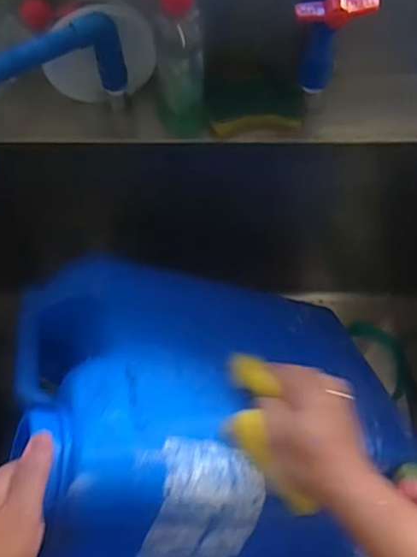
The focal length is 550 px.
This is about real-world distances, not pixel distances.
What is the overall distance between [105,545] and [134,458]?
2.95 inches

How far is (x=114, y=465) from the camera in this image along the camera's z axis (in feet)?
1.37

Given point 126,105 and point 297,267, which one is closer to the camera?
point 126,105

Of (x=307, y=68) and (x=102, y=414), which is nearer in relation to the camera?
(x=102, y=414)

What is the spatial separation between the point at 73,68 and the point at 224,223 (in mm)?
475

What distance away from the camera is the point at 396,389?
32.93 inches

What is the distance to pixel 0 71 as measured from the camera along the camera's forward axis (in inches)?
18.30

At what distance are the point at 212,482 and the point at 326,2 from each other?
1.297 ft

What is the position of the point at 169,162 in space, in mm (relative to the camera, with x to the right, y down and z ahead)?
(-66, -196, 918)

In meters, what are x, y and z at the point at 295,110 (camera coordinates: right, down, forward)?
(0.093, -0.180, 0.587)

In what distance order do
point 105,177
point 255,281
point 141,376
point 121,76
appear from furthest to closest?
point 255,281 > point 105,177 > point 121,76 > point 141,376

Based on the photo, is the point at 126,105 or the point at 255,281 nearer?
the point at 126,105

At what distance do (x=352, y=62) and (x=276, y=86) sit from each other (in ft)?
0.49

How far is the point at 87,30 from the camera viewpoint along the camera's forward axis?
0.48 metres

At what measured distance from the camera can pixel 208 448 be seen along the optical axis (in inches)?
17.78

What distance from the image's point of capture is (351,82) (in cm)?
67.9

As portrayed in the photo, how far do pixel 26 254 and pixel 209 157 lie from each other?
13.54 inches

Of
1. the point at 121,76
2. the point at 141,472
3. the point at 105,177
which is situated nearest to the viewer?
the point at 141,472

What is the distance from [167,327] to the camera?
1.916ft

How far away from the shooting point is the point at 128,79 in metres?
0.57

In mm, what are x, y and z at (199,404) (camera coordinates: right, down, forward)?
(-8, 110, 480)

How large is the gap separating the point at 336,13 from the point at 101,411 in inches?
14.71

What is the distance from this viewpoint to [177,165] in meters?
0.92
